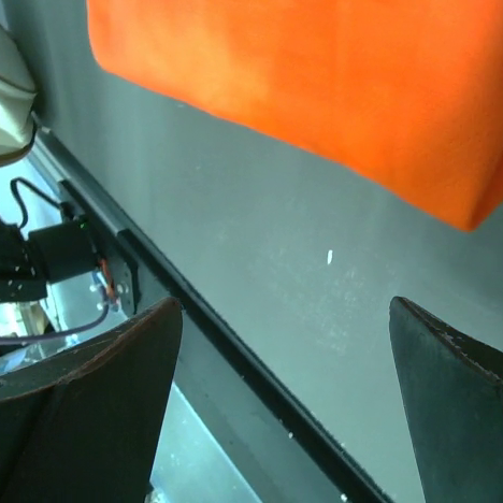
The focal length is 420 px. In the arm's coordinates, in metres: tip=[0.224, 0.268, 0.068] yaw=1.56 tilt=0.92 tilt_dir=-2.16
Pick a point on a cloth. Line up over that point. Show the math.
Cloth: at (440, 91)
Spot straight below the gripper: (380, 260)
Error right in the image ≈ 0.042 m
Error up in the image ≈ 0.073 m
Image right, in the arm's axes = (cos(yaw), sin(yaw)) = (cos(1.56), sin(1.56)) = (0.011, 1.000)
Image up, in the arm's axes = (-sin(yaw), cos(yaw)) = (-1.000, 0.011)
Move = error right × image right + error up × image up = 0.042 × (0.011, 1.000) + 0.073 × (-1.000, 0.011) = (-0.073, 0.043) m
Goal = tip + move = (0.224, 0.268) + (-0.073, 0.043) = (0.151, 0.311) m
Length of the move = √((-0.073)² + 0.043²) = 0.085 m
Lined up already (within 0.02 m)? 0.085 ≥ 0.02, so no
